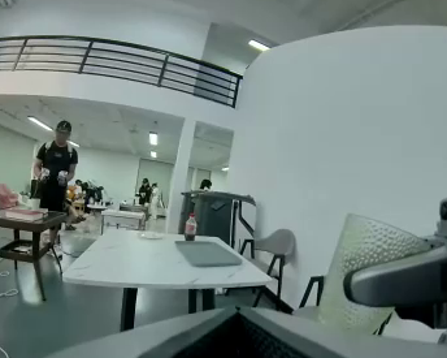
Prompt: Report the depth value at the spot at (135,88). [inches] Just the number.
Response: 130.5

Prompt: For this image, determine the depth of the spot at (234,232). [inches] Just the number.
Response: 79.9

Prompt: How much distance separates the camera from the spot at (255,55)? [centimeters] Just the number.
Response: 525.2

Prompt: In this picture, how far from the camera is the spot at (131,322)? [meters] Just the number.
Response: 0.611

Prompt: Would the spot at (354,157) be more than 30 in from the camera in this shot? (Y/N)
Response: Y

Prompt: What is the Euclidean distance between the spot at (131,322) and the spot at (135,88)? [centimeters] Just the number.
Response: 367.3

